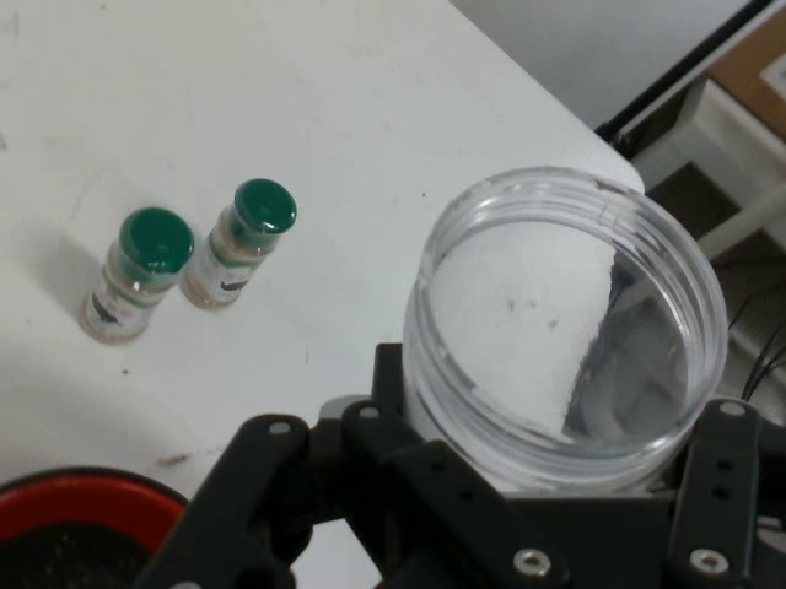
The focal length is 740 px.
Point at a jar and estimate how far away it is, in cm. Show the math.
Location: (154, 246)
Opposite edges: (106, 260), (164, 291)
Size in the image = √((164 - 106)² + (291 - 260)²) = 66 px
Physical size ≈ 3.3 cm
Distance from the camera = focal length · physical size / size in the image = 740 · 3.3 / 66 = 37.0 cm
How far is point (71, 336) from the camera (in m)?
0.439
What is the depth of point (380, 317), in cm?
55.8
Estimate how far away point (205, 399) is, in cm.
46.2
